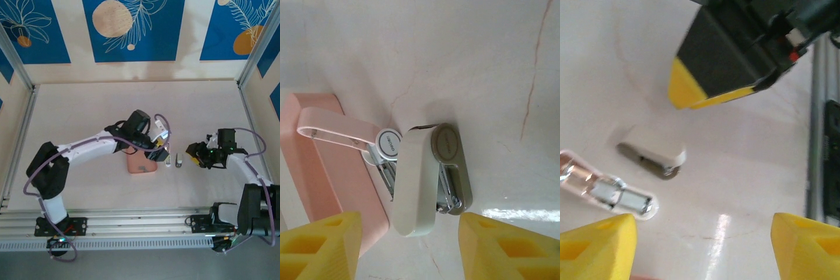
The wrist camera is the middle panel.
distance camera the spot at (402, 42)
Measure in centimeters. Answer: 16.1
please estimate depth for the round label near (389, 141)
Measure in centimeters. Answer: 17.9
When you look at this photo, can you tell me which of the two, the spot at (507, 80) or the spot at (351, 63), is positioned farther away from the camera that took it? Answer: spot at (351, 63)
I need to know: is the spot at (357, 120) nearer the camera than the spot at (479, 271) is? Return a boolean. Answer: False
